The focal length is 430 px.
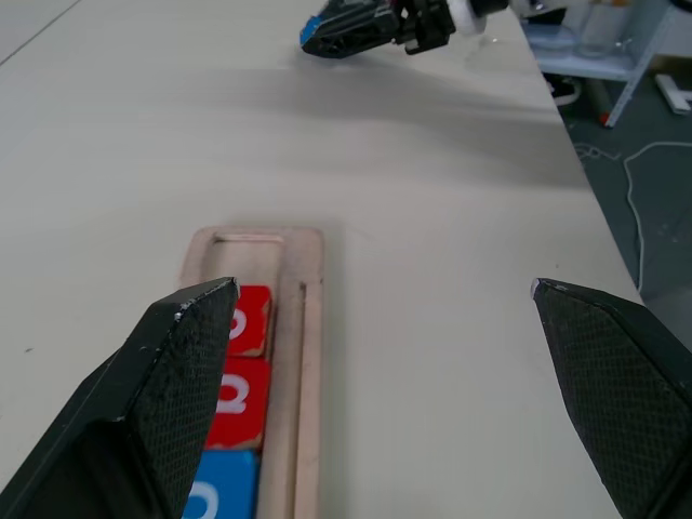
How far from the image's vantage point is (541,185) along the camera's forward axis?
22.8cm

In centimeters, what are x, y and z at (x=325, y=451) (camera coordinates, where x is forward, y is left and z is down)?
(13.9, 0.7, 6.2)

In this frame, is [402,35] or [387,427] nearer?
[387,427]

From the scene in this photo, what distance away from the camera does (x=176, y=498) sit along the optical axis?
2.66 inches

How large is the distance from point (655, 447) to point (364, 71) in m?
0.291

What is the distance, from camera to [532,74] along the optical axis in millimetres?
316

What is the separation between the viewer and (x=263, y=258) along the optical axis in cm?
18.8

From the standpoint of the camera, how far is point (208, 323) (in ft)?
0.267

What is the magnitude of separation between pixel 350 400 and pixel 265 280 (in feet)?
0.206

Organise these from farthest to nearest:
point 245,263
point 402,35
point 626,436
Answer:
point 402,35
point 245,263
point 626,436

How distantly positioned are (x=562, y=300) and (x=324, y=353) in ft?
0.313

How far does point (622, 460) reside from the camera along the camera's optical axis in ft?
0.224

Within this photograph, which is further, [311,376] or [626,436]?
[311,376]

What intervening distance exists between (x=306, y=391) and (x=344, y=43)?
0.808ft

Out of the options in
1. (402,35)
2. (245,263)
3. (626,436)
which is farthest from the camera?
(402,35)

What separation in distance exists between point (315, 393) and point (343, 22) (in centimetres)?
24.4

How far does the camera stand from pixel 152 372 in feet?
0.200

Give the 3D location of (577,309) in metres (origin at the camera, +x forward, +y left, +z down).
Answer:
(0.082, -0.045, 0.009)

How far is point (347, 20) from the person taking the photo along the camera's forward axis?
0.278m

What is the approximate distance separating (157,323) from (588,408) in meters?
0.078

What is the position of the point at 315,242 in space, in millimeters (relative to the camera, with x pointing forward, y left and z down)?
(189, 14, -8)

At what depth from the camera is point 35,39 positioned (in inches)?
12.39

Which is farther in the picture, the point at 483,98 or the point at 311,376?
the point at 483,98
